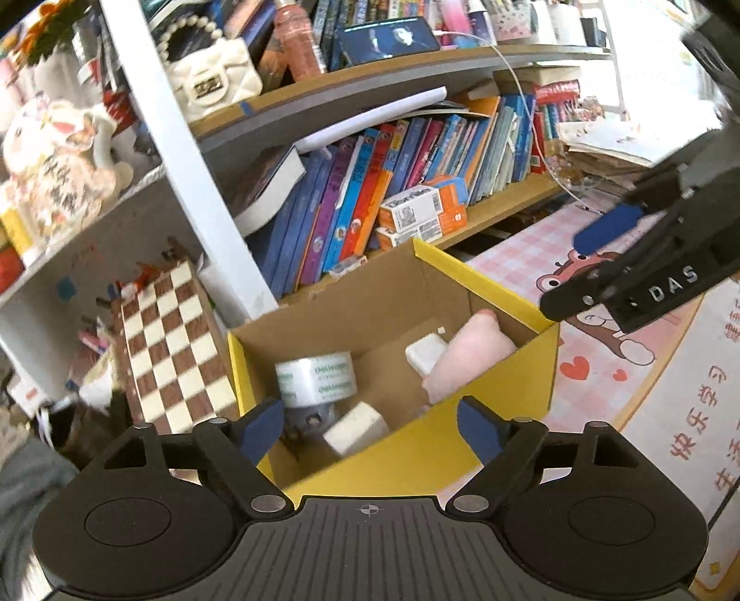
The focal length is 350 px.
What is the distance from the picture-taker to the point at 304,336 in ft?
1.27

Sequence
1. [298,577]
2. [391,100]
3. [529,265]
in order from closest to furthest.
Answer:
[298,577]
[529,265]
[391,100]

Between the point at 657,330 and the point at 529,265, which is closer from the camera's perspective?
the point at 657,330

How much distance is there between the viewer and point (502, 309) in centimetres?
28.2

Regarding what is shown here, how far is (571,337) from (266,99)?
447 millimetres

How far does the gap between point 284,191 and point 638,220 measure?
390 millimetres

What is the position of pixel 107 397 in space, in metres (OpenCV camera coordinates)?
(-0.399, 0.118, 0.400)

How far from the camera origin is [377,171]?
500 millimetres

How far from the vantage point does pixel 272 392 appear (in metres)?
0.37

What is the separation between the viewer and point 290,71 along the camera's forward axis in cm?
38.1

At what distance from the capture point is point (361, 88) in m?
0.46

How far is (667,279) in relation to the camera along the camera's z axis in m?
0.09

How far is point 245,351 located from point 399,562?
1.147 ft

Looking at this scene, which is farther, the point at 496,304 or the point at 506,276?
the point at 506,276

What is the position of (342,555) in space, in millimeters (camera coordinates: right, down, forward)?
(-5, 38, 47)

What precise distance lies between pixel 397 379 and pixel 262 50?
18.51 inches

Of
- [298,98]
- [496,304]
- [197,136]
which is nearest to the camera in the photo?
[496,304]

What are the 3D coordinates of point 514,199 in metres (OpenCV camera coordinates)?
(0.270, -0.226, 0.582)

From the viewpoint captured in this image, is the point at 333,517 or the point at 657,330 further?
the point at 657,330

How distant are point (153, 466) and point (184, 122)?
1.171ft

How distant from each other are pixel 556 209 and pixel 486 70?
37.4cm

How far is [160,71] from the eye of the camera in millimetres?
240

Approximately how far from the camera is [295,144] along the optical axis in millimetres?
388
